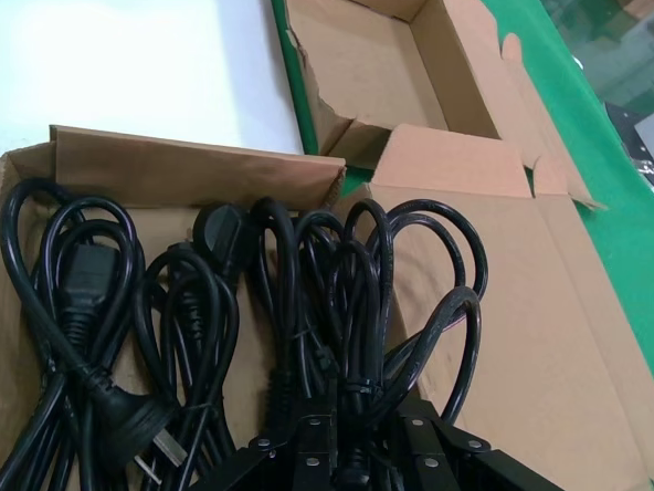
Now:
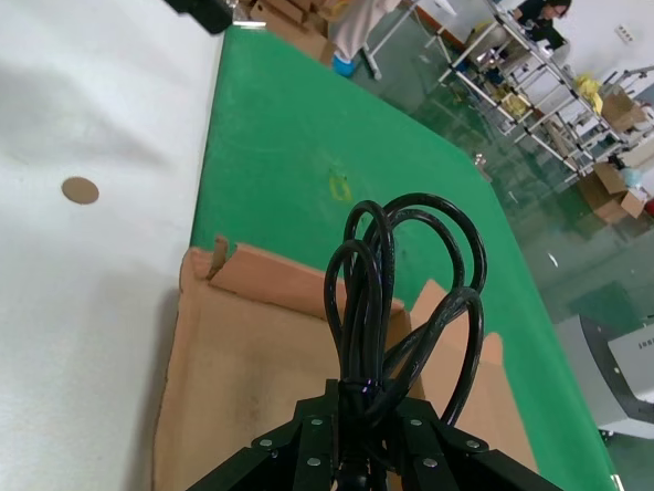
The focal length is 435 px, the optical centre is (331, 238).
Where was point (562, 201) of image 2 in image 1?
[588, 3]
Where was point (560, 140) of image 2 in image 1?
out of view
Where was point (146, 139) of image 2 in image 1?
out of view
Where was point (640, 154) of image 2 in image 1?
out of view
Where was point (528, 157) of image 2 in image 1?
out of view
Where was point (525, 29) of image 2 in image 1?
out of view
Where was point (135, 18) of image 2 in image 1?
out of view
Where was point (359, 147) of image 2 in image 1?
out of view
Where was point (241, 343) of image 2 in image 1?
[319, 16]
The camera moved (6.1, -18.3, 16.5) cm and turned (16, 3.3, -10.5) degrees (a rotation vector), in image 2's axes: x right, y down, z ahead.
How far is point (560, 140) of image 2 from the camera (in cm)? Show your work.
Same point in image 1: out of view, so can't triangulate
Depth by eye: about 484.8 cm
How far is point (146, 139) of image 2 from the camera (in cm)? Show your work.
Same point in image 1: out of view, so can't triangulate
Depth by eye: about 40.6 cm
